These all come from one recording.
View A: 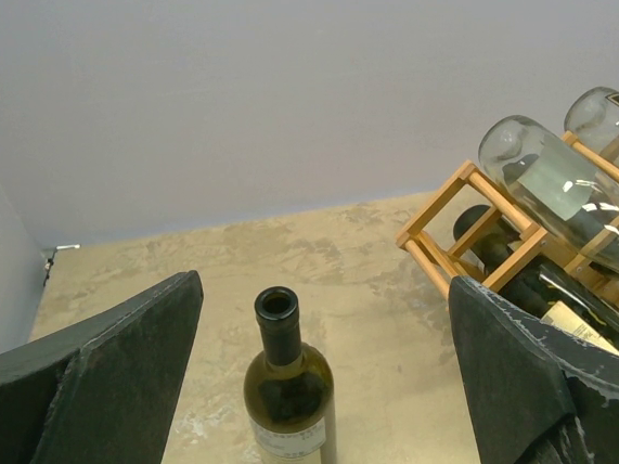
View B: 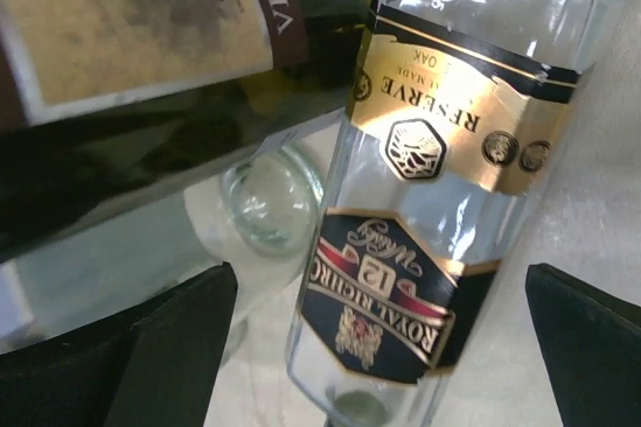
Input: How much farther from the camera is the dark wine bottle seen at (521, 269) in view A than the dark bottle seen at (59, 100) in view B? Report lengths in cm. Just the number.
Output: 37
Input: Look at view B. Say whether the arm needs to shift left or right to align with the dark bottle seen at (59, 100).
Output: left
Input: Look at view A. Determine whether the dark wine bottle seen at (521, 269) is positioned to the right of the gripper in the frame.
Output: yes
